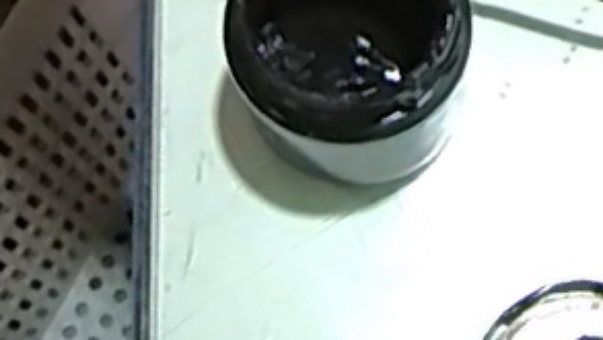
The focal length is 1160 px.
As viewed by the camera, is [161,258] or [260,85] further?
[161,258]

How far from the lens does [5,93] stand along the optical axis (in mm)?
745

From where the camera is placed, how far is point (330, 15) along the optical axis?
0.351m

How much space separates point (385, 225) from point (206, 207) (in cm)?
5.6

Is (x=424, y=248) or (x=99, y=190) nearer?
(x=424, y=248)

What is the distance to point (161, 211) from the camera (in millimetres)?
365

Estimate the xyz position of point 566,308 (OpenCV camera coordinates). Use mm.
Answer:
(78, 41, 336)

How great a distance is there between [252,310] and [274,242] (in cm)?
2.2

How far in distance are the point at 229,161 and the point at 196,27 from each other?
5.0 centimetres

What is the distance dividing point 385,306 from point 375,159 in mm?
45

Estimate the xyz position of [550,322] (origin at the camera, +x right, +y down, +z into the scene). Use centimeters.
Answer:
(7.3, 4.5, 33.5)

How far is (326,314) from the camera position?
358 millimetres

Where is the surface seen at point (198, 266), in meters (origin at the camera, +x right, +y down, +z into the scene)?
(-0.031, 0.029, 0.362)

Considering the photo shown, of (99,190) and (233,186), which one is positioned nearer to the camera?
(233,186)

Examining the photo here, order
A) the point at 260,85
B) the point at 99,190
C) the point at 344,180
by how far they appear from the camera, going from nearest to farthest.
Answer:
the point at 260,85, the point at 344,180, the point at 99,190

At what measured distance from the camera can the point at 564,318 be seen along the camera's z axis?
335mm

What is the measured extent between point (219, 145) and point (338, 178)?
0.133 feet

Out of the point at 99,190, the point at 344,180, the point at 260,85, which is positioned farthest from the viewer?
the point at 99,190

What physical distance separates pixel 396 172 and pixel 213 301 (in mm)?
68

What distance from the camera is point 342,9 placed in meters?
0.351

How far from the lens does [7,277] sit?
869 mm

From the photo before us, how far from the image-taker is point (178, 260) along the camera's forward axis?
0.363 meters

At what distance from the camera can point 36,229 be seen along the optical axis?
87.8 cm
